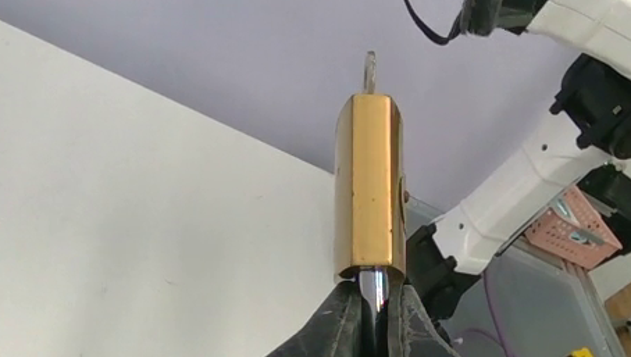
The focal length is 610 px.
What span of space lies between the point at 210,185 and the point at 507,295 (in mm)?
506

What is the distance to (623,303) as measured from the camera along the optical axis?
264.8cm

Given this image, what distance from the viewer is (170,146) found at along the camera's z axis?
0.767 meters

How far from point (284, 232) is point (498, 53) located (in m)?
0.394

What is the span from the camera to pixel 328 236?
2.632ft

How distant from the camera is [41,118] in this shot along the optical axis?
689mm

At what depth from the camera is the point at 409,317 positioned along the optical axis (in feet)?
0.366

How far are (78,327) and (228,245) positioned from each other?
19.8 centimetres

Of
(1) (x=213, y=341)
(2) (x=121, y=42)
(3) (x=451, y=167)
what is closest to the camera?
(1) (x=213, y=341)

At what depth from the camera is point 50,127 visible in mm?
686

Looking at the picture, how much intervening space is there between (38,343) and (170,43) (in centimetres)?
45.4

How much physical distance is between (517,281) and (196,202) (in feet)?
1.854

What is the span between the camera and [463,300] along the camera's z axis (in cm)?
85.8

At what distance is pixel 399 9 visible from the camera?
0.805 meters

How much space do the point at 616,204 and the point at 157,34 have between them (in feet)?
4.813

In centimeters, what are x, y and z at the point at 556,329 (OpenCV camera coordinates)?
(40.0, 25.1, 94.3)

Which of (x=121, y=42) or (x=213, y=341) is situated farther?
(x=121, y=42)

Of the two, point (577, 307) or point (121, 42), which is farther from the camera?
point (577, 307)

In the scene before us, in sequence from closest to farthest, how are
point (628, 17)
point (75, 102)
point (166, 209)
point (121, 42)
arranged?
1. point (628, 17)
2. point (166, 209)
3. point (75, 102)
4. point (121, 42)

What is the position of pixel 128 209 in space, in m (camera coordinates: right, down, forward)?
(-0.191, 0.033, 0.658)

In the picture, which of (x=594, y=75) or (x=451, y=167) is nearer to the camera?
(x=594, y=75)

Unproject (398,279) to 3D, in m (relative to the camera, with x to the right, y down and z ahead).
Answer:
(0.019, 0.023, 0.133)

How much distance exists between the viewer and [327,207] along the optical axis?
84.5 cm
